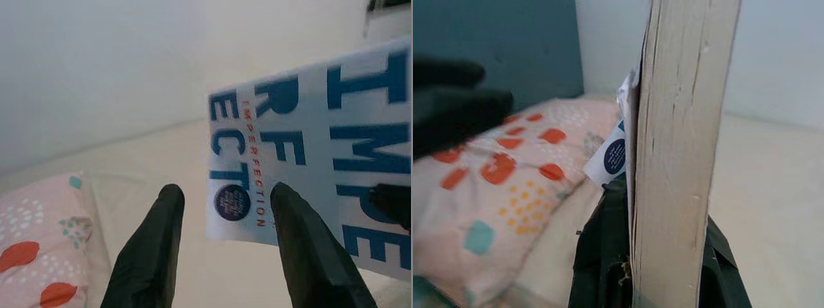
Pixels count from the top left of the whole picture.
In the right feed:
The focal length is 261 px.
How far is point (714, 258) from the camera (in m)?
0.068
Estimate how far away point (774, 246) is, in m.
0.496
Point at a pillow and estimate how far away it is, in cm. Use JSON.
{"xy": [509, 192], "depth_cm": 51.2}
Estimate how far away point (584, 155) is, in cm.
66.0
